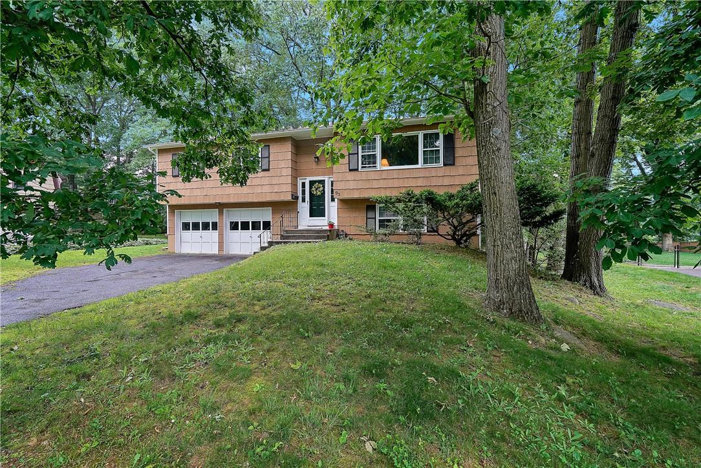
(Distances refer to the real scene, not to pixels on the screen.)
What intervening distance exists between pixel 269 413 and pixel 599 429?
2473mm

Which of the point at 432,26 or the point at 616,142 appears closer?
the point at 432,26

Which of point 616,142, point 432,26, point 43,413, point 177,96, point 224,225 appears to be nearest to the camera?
point 43,413

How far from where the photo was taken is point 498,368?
2756 mm

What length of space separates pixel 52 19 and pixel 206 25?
14.2 metres

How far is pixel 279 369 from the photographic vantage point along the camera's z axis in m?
2.68

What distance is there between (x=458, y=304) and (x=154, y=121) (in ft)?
70.0

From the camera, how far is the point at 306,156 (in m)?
12.6

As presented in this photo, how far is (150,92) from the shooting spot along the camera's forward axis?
427 centimetres

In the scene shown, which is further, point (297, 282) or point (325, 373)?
point (297, 282)

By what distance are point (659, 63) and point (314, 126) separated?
164 inches

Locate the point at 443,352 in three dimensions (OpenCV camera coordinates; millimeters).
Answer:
(982, 1247, 2992)

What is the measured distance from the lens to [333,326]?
350 centimetres

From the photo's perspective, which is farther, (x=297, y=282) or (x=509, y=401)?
(x=297, y=282)

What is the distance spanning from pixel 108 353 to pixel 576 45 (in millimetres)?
9874

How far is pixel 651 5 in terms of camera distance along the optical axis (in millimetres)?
4961

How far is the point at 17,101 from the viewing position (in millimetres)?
3764

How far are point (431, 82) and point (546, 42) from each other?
3264 mm

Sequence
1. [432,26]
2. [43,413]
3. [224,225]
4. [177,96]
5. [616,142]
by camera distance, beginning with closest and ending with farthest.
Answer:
[43,413] < [432,26] < [177,96] < [616,142] < [224,225]

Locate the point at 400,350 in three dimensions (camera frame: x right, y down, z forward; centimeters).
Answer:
(53, 123, 301)

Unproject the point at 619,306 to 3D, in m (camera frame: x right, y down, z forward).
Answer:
(5.19, 1.39, 5.50)

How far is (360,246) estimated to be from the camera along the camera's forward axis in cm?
839

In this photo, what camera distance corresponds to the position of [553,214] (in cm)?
785
